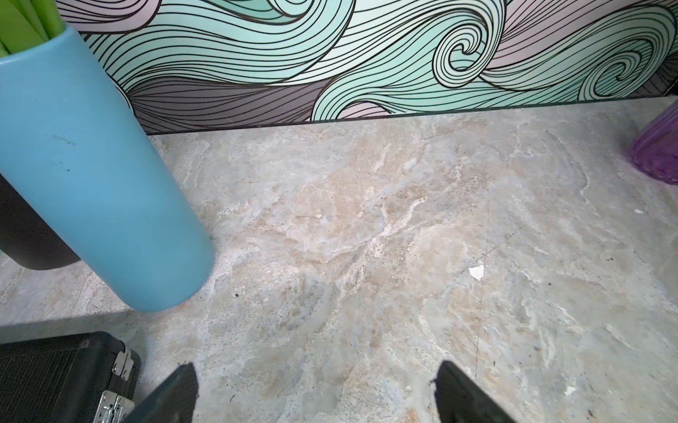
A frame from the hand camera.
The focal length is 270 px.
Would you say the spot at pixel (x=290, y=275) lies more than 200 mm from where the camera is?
yes
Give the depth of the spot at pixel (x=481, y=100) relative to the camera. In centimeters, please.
Its depth is about 58 cm.
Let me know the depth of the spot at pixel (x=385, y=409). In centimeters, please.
Close to 22 cm.
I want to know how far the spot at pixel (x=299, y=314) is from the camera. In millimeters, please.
About 272 mm.
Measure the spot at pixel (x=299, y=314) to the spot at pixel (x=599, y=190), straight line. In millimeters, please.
Around 447 mm, point to point.
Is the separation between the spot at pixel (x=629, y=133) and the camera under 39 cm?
no
